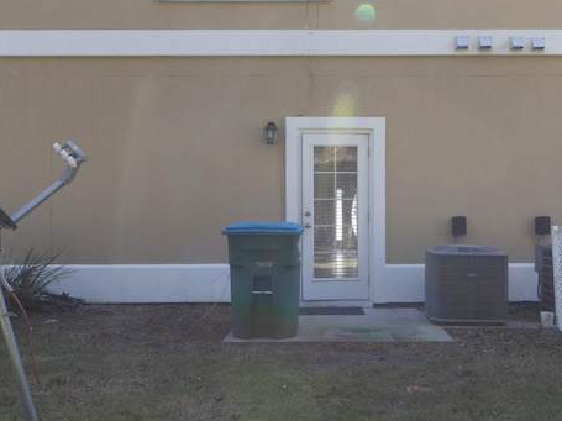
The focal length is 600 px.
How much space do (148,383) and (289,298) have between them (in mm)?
1816

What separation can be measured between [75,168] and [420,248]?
5170 mm

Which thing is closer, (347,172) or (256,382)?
(256,382)

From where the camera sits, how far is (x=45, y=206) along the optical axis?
805cm

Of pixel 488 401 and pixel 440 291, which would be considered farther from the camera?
pixel 440 291

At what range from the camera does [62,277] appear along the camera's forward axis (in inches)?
314

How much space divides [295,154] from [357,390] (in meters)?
3.88

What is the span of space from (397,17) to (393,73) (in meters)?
0.73

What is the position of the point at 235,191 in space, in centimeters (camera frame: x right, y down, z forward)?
(-60, -25, 792)

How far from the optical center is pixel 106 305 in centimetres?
795

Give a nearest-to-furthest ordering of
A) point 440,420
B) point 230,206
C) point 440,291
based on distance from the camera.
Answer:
point 440,420, point 440,291, point 230,206

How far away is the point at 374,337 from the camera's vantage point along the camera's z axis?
20.5 feet

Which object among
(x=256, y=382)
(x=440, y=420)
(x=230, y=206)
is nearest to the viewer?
(x=440, y=420)

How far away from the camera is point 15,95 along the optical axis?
315 inches

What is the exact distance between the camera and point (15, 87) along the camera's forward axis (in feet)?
26.3

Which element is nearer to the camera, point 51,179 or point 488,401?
point 488,401

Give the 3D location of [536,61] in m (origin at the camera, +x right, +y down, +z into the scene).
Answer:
(3.39, -1.98, 7.70)

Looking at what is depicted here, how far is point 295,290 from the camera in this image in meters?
6.24

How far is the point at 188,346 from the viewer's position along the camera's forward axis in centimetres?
599

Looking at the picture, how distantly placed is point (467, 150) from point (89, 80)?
200 inches

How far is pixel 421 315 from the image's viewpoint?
730 cm

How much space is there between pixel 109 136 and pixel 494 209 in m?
5.19

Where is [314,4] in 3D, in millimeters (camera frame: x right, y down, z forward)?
(440, -2716, 7749)
